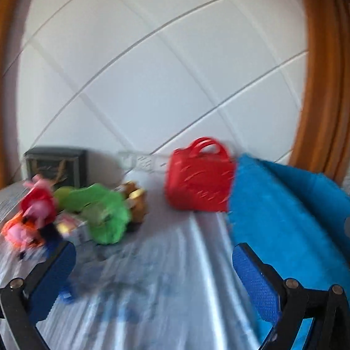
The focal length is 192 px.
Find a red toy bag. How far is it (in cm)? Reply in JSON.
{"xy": [200, 179], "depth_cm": 71.2}
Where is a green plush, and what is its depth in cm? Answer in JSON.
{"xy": [107, 217], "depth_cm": 58.8}
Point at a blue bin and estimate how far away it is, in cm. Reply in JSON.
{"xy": [293, 220], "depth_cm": 28.2}
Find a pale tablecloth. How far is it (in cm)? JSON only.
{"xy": [153, 320], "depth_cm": 35.2}
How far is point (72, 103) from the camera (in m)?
0.732
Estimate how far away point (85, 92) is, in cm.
71.2
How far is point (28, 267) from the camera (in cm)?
41.7
